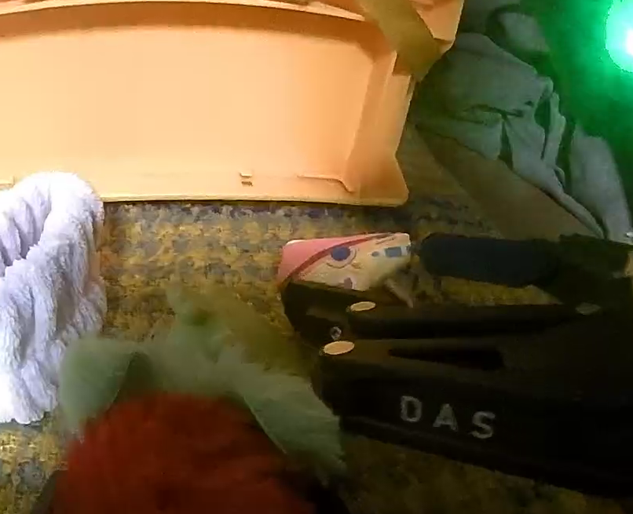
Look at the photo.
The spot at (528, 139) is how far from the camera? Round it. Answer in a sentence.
In camera coordinates, the spot at (528, 139) has a depth of 17 in.
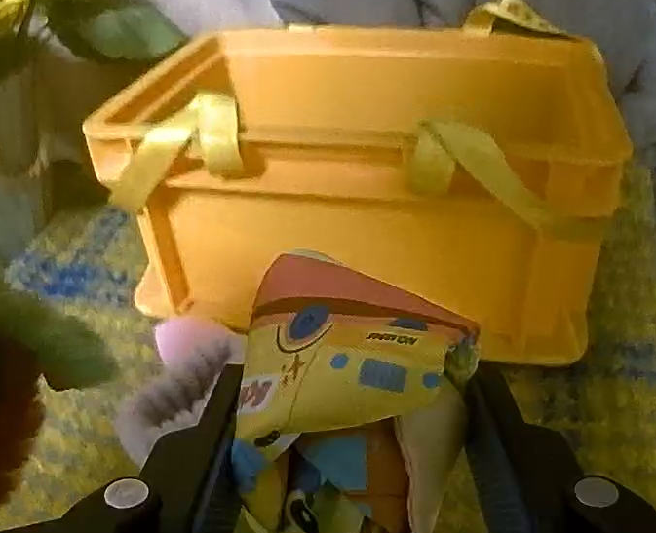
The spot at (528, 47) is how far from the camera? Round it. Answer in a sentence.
In camera coordinates, the spot at (528, 47) has a depth of 15 in.
